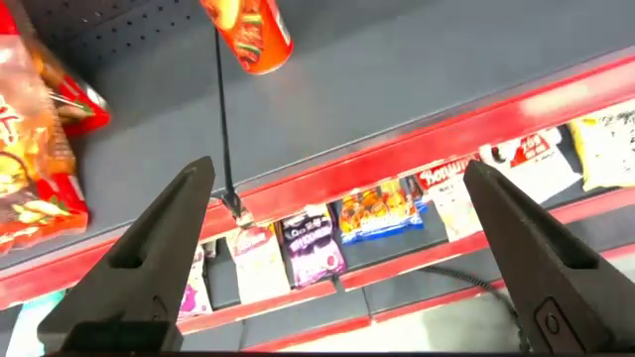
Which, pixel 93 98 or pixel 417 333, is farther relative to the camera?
pixel 417 333

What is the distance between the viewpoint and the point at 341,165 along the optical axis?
296mm

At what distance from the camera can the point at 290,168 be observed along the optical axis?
298mm

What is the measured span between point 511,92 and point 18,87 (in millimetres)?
473

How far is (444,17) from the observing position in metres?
0.328

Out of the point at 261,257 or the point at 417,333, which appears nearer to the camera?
the point at 261,257

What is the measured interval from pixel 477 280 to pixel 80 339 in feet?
3.408

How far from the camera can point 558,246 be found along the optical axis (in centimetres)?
8.7

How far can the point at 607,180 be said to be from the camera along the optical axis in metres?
0.570

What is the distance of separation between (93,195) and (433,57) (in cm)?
39.0

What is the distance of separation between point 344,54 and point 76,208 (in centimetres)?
33.2

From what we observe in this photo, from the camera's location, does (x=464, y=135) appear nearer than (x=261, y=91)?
Yes

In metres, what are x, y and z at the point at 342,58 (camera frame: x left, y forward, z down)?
(-0.027, 0.344, -0.135)

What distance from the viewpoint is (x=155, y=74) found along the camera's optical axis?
43.6cm

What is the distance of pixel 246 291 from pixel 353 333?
524 millimetres

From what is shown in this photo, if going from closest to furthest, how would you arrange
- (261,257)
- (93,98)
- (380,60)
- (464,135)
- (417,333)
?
(464,135), (380,60), (93,98), (261,257), (417,333)

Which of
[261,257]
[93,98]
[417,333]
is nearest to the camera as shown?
[93,98]

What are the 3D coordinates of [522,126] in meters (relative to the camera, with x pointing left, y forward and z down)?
(-0.176, 0.278, -0.051)

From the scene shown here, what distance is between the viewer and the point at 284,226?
729 millimetres

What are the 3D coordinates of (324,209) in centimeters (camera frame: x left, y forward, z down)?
(-1.7, 70.9, 5.3)

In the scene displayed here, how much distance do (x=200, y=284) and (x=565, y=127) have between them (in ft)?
2.717

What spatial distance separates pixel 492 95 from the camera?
270mm

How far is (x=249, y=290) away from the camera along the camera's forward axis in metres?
0.689
